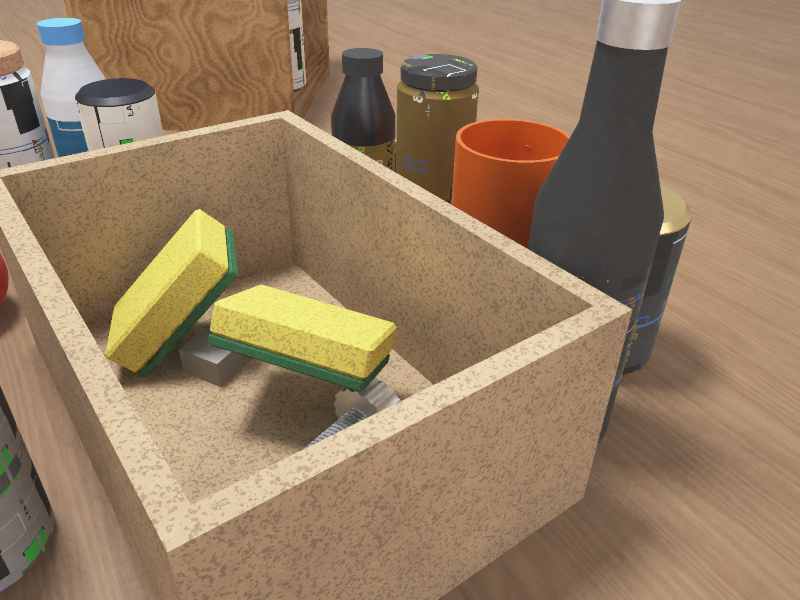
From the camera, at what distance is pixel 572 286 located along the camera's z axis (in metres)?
0.296

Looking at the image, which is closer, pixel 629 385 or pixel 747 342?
pixel 629 385

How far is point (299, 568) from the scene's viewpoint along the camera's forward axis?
225 mm

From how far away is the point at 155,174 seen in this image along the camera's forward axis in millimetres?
432

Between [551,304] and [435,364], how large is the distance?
11.7 cm

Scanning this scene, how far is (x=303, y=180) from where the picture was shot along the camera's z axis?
0.470m

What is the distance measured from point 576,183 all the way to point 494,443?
0.396 ft

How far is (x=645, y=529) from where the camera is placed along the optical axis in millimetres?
335

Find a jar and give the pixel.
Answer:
(433,118)

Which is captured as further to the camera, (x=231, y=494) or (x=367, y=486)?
(x=367, y=486)

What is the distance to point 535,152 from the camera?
0.502 meters

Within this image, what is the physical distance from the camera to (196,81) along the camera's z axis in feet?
2.420

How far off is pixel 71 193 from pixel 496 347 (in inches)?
10.63

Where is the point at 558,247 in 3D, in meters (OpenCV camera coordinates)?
(0.073, -0.024, 0.311)

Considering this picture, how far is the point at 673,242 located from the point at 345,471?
25.0 centimetres

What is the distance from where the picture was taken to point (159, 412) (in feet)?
1.285

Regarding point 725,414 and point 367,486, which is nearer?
point 367,486

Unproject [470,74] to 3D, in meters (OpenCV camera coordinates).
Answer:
(0.060, -0.192, 0.571)
